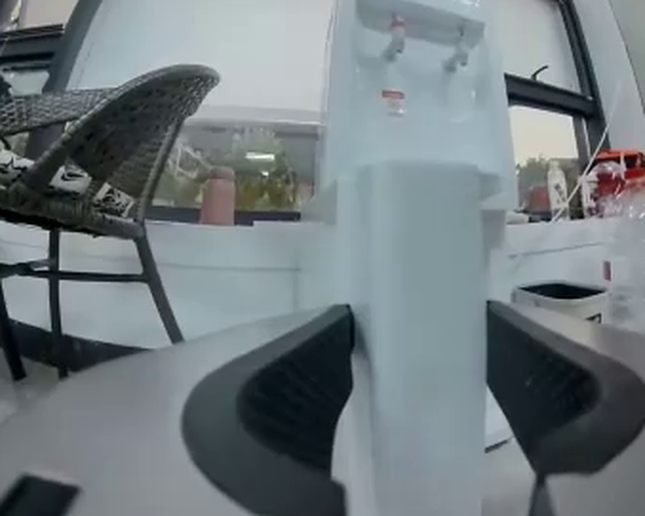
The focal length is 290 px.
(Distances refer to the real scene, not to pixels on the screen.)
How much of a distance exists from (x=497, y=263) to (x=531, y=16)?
164.9 cm

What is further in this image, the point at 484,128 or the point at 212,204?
the point at 212,204

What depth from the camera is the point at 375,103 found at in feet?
1.193

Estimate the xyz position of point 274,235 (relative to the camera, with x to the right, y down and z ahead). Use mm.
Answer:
(-108, -50, 678)

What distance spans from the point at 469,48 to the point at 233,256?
0.647 meters

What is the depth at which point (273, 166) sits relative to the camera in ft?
3.284

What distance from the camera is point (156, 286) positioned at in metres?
0.494

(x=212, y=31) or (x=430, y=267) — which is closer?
(x=430, y=267)

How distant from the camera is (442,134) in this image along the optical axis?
1.222 ft

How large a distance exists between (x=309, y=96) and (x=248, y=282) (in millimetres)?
710

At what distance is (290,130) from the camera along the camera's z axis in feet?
3.231

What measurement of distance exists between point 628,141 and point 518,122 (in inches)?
23.72

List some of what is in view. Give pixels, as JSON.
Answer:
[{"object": "water dispenser", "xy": [417, 67]}]

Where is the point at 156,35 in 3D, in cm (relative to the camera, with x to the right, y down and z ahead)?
(-74.1, -81.3, 92.5)

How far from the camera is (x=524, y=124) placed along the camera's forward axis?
41.69 inches

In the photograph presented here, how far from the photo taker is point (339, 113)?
0.335 m

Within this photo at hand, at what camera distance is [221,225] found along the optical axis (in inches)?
26.55

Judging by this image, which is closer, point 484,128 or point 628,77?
point 484,128
